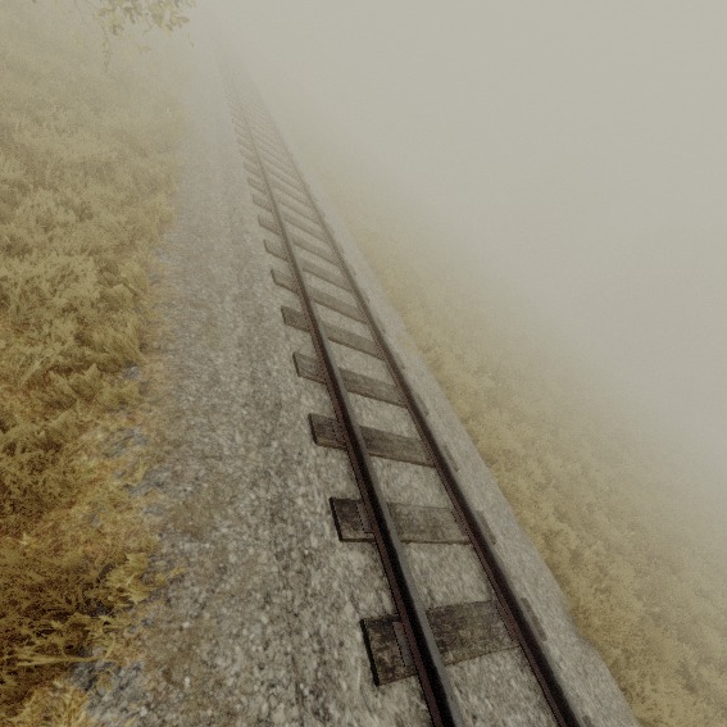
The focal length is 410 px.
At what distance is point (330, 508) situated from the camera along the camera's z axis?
403 cm

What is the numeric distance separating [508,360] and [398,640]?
479 inches

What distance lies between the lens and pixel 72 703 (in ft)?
7.98

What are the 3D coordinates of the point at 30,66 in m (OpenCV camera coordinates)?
(-6.00, -5.37, 7.38)

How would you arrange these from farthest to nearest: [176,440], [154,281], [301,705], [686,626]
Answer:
[686,626] > [154,281] > [176,440] > [301,705]

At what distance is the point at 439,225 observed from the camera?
34.9 meters

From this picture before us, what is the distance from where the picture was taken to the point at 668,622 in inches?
327

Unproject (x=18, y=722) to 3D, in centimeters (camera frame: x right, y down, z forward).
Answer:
(-187, 194, 236)

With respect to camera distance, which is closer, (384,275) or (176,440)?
(176,440)

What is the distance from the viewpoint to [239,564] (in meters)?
3.26

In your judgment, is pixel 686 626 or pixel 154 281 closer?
pixel 154 281

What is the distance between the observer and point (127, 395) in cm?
397

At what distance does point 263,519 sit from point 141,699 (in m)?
1.39

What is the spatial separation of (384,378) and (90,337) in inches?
157

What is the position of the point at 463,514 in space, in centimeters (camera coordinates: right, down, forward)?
(126, 188, 517)

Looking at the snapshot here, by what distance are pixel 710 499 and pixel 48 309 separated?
25.8 meters

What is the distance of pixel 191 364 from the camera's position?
4488mm

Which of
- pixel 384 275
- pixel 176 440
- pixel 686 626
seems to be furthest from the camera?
pixel 384 275

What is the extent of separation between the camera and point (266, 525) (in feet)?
12.0

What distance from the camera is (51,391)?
369 centimetres
